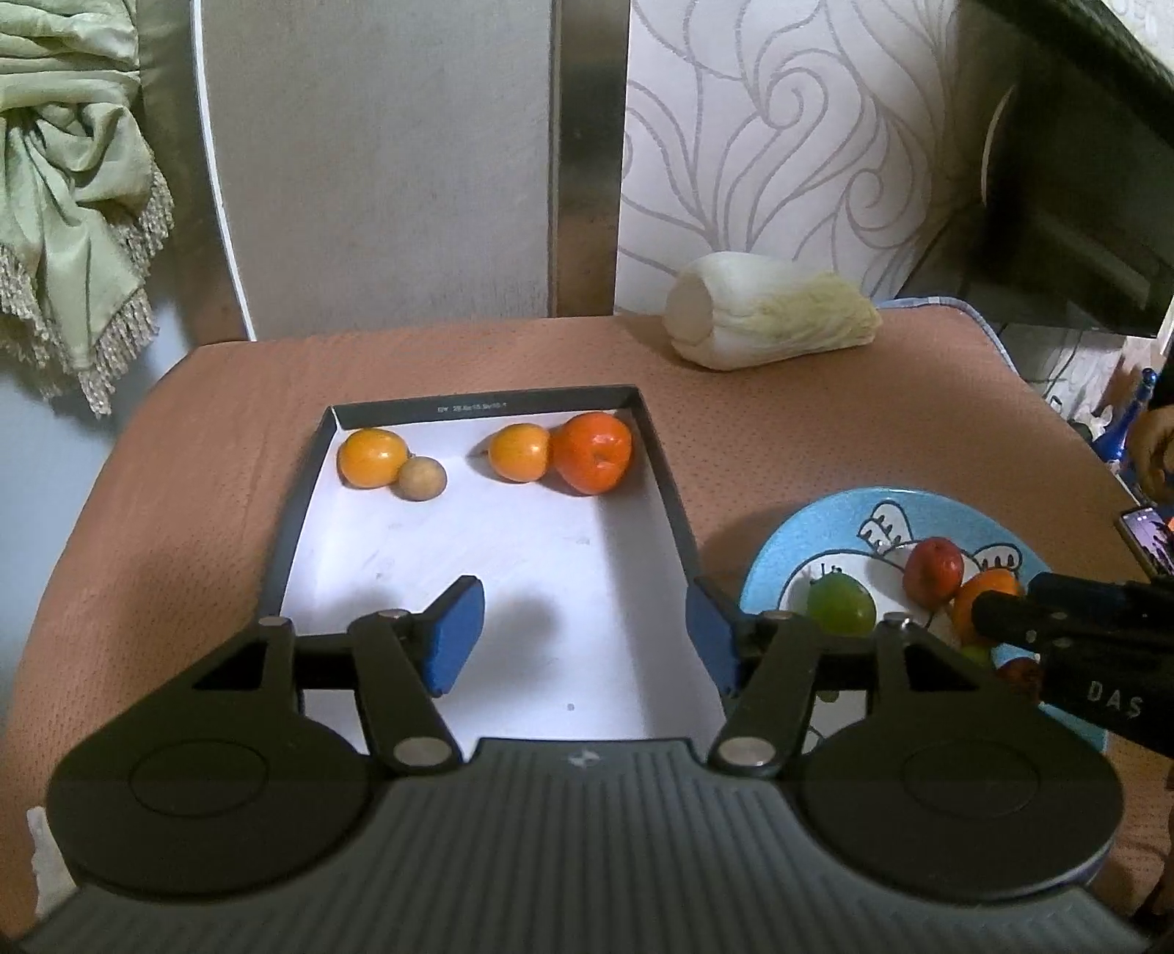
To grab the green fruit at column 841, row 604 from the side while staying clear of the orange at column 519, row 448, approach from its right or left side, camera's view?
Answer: right
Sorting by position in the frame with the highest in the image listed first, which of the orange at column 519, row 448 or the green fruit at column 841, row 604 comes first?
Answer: the orange
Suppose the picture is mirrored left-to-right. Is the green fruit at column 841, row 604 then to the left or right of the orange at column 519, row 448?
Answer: left
